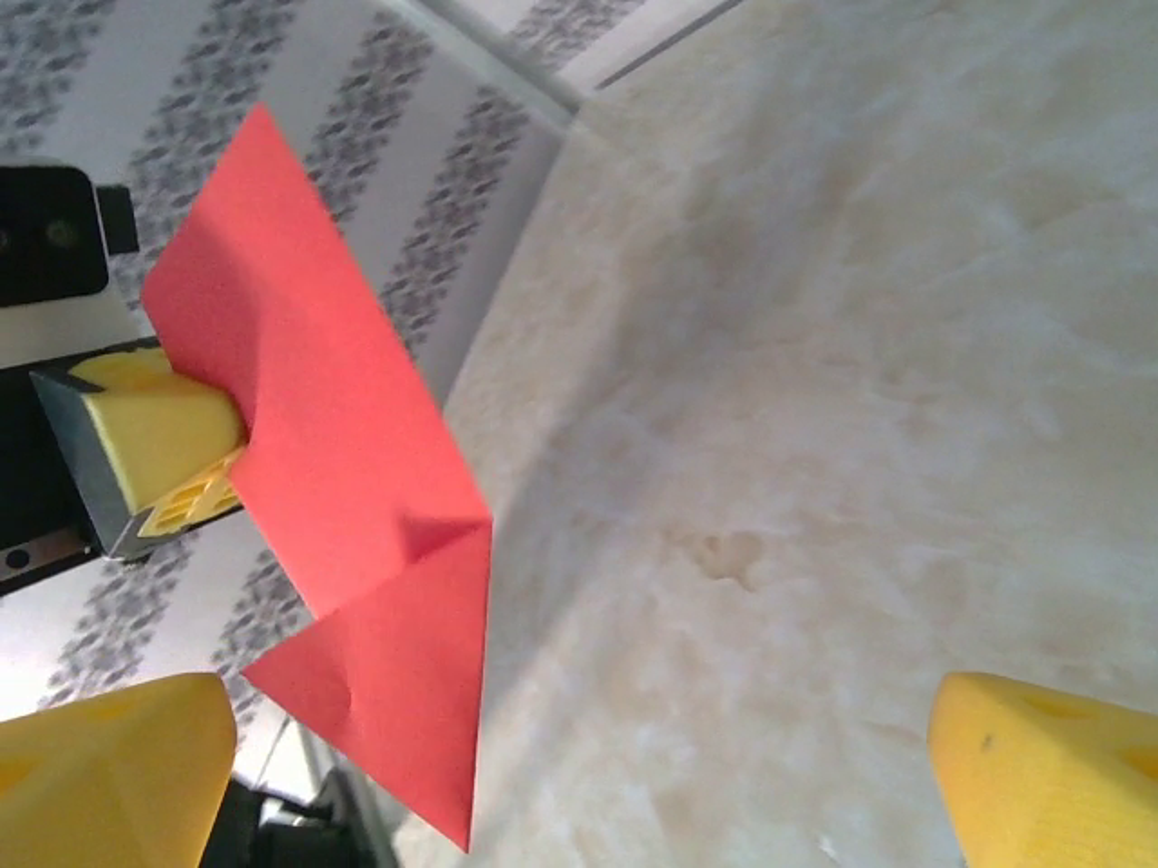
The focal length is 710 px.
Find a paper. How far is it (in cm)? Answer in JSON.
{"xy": [351, 474], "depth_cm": 17.0}
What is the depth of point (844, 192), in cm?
38.0
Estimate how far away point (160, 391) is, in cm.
19.1
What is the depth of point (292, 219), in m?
0.150
